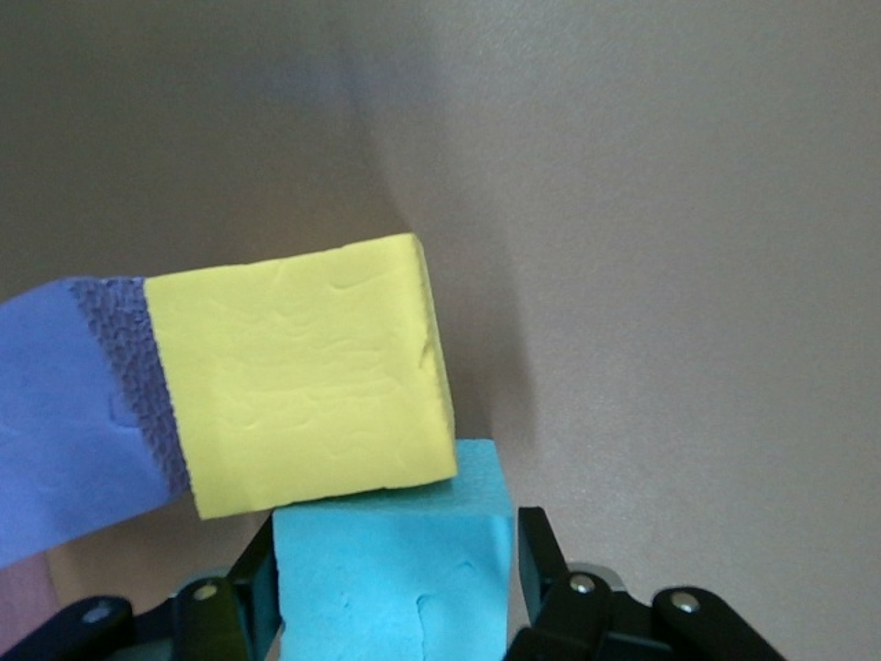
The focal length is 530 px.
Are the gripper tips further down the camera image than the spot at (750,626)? No
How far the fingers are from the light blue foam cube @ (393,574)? 38 mm
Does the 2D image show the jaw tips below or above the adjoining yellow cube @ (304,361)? Below
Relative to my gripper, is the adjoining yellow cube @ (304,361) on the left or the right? Left
